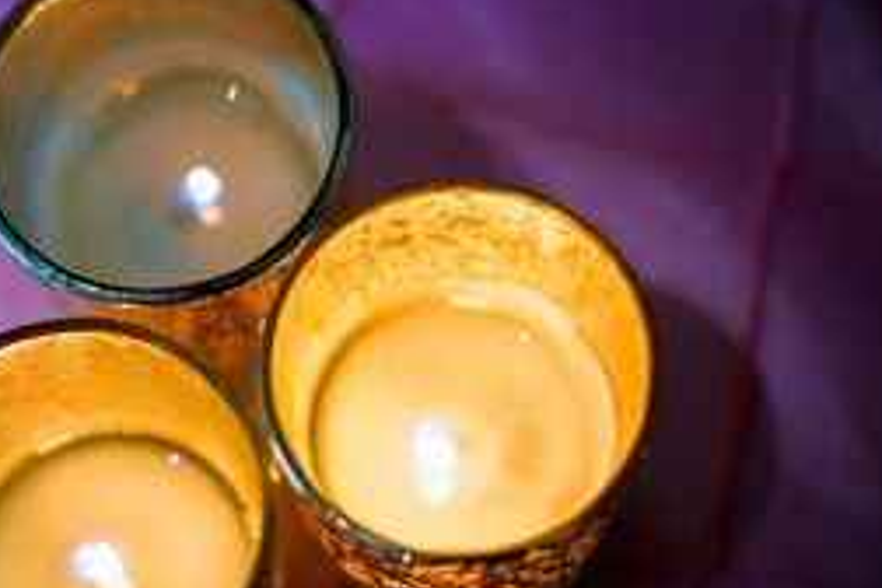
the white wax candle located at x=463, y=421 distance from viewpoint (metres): 0.462
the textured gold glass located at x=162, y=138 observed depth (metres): 0.484
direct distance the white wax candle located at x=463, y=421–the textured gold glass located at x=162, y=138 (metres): 0.083
